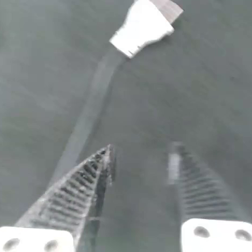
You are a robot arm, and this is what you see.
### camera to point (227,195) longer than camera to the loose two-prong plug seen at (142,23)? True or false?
False

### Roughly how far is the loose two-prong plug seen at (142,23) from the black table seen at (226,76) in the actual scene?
74 mm

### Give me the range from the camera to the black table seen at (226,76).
180 mm

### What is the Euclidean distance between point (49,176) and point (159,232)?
92 mm

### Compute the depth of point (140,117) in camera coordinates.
185 mm

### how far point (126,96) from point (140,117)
20 mm

